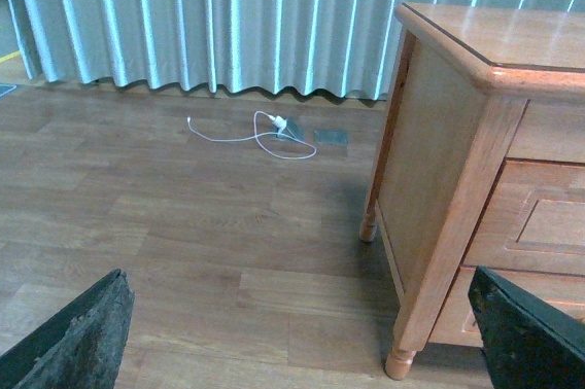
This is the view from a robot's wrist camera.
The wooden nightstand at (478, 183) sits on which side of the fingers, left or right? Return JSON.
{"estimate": "right"}
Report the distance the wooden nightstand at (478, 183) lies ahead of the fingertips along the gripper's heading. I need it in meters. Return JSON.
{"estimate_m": 0.319}
